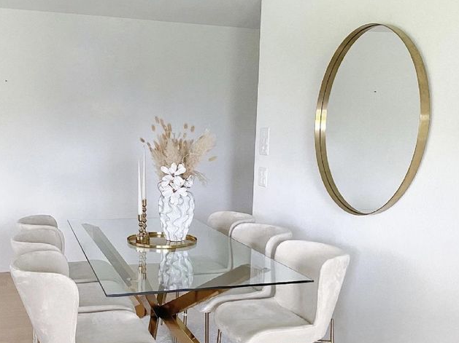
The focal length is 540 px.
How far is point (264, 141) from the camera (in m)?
4.211
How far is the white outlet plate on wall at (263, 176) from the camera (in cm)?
423.0
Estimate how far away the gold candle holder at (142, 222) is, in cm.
340.6
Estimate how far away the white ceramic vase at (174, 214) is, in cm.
321.5
